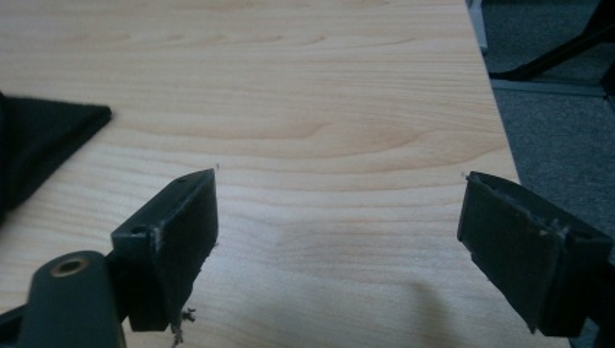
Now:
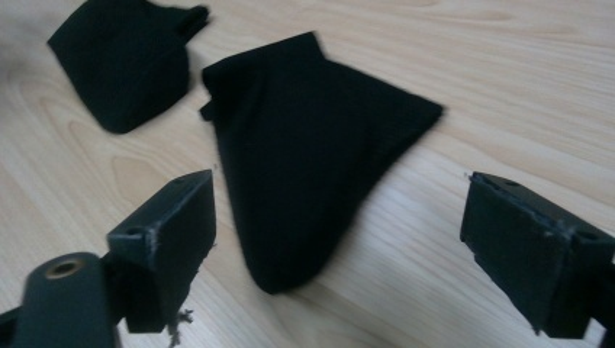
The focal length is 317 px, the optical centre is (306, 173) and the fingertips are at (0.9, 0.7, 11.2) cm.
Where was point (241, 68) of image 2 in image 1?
out of view
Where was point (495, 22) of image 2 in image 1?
[173, 41]
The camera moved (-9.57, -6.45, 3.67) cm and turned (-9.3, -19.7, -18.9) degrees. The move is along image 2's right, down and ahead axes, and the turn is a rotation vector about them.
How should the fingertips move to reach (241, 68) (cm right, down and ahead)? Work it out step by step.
Same point in image 1: out of view, so can't triangulate
Depth: about 20.5 cm
Right of the camera = (x - centre x) * depth / focal length = (241 - 306) * 20.5 / 317 = -4.2 cm
Down from the camera = (y - centre y) * depth / focal length = (68 - 173) * 20.5 / 317 = -6.8 cm
From the fingertips = (right, down, depth) - fingertips = (-4.2, -6.8, 20.5) - (0.9, 0.7, 11.2) = (-5.1, -7.5, 9.3) cm
Between the fingers? no
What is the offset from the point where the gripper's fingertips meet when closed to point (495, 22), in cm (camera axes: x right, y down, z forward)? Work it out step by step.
Same point in image 1: (173, 41)
Lens distortion: small
Corrected for the turn = (173, 41) rotated by (9.3, 19.7, 18.9) degrees = (340, -34)
Shift in x = 340 - 495 = -155 px
Pixels from centre = 340 - 306 = 34 px
Depth = (focal length * move right - pixels from centre * move ahead) / shift = (317 * (-9.57) - 34 * 3.67) / (-155) = (-3033.69 - 124.78) / (-155) = -3158.47 / (-155) = 20.4 cm
Right of the camera: about 12.3 cm
Down from the camera: about -9.9 cm
From the fingertips = (right, down, depth) - fingertips = (12.3, -9.9, 20.4) - (0.9, 0.7, 11.2) = (11.4, -10.6, 9.2) cm
Between the fingers? no
